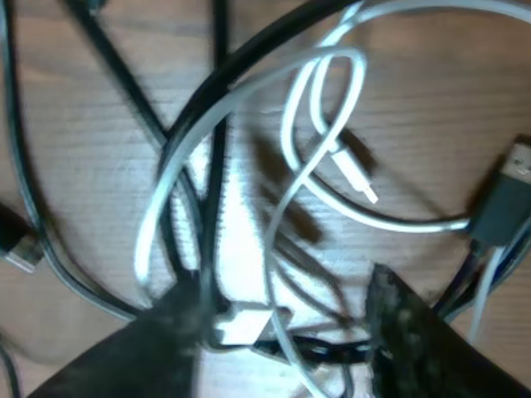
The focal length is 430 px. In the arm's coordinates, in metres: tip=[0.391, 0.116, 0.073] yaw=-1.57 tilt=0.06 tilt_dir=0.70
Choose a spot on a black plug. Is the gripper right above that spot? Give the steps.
Black plug: at (0, 230)
Going straight down, the gripper lands at: (285, 168)
Offset right in the image ≈ -0.123 m
Offset up in the image ≈ -0.031 m
Image right, in the arm's axes = (cos(yaw), sin(yaw)) = (cos(-1.57), sin(-1.57)) = (0.001, -1.000)
Image up, in the arm's axes = (-sin(yaw), cos(yaw)) = (1.000, 0.001)
Move = offset right · image right + offset up · image up = -0.123 · (0.001, -1.000) + (-0.031) · (1.000, 0.001) = (-0.031, 0.123) m
Goal = tip + move = (0.391, 0.116) + (-0.031, 0.123) = (0.360, 0.239) m
Distance to move = √((-0.031)² + 0.123²) = 0.127 m
Lined up (within 0.02 m)? 0.127 ≥ 0.02, so no
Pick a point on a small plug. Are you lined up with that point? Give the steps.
Small plug: at (352, 169)
Going straight down, the gripper lands at: (285, 168)
Offset right in the image ≈ 0.026 m
Offset up in the image ≈ 0.002 m
Image right, in the arm's axes = (cos(yaw), sin(yaw)) = (cos(-1.57), sin(-1.57)) = (0.001, -1.000)
Image up, in the arm's axes = (-sin(yaw), cos(yaw)) = (1.000, 0.001)
Move = offset right · image right + offset up · image up = 0.026 · (0.001, -1.000) + 0.002 · (1.000, 0.001) = (0.002, -0.026) m
Goal = tip + move = (0.391, 0.116) + (0.002, -0.026) = (0.393, 0.090) m
Distance to move = √(0.002² + (-0.026)²) = 0.026 m
Lined up (within 0.02 m)? 0.026 ≥ 0.02, so no
